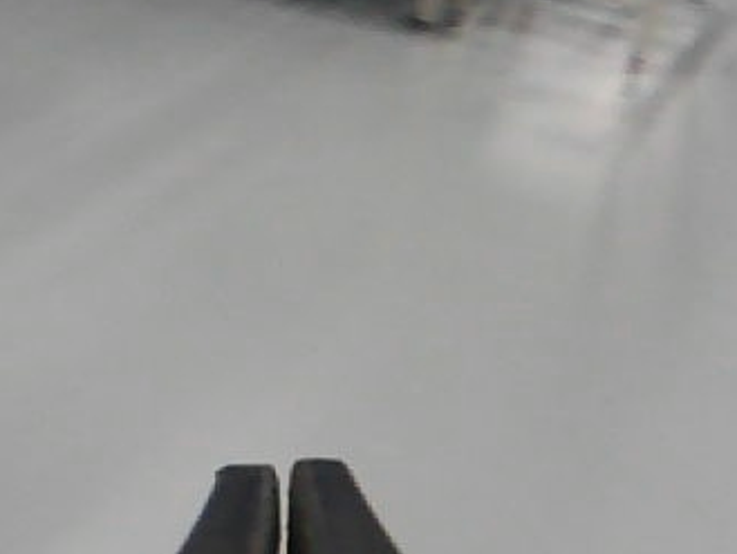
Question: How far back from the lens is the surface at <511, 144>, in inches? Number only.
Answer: 93.7

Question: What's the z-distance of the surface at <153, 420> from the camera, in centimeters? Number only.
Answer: 157.3

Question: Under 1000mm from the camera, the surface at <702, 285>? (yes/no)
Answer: no

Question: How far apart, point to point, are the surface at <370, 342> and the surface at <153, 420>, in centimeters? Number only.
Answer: 38.4

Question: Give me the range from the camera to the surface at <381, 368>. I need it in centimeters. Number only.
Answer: 171.9

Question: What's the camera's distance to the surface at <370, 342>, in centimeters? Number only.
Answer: 177.3

